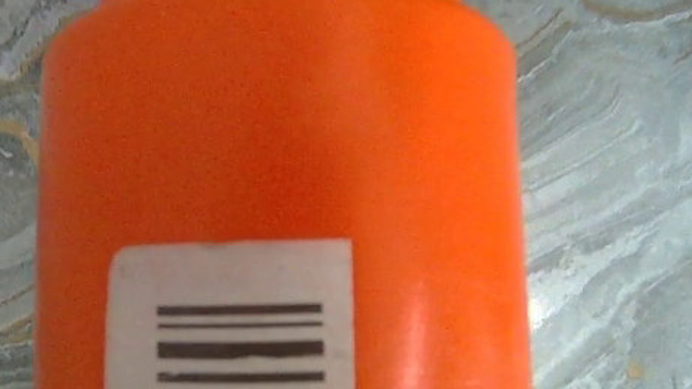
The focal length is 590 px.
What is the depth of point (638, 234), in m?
0.136
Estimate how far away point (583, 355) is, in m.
0.129
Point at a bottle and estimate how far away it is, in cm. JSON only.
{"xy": [280, 226], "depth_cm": 5.3}
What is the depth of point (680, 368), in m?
0.134
